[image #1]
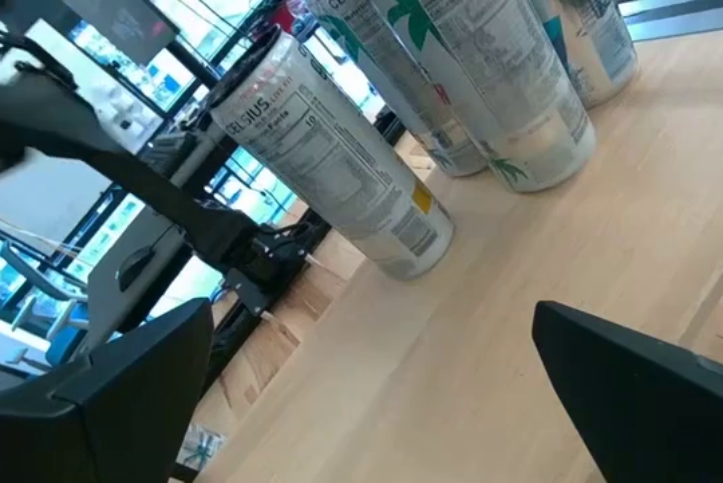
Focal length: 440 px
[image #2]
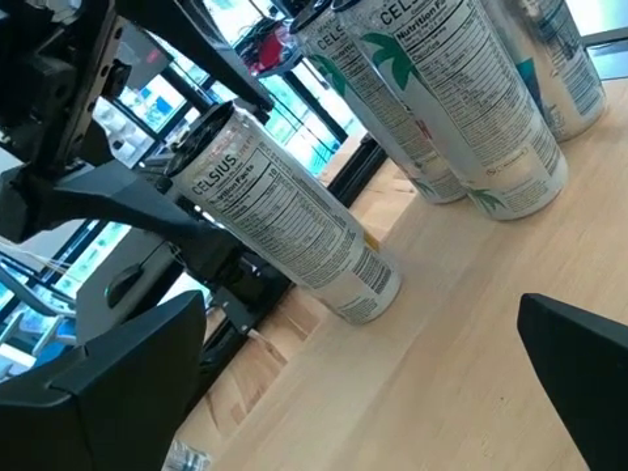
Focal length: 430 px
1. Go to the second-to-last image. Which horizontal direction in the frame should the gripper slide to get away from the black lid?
Right.
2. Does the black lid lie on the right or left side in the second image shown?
Left.
